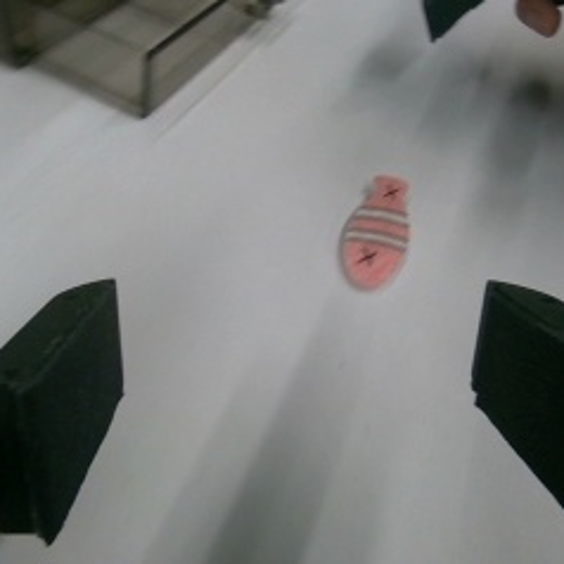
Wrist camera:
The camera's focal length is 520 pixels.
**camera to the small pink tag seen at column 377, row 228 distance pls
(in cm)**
20.7

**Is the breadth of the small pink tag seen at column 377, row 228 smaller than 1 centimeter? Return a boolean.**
False

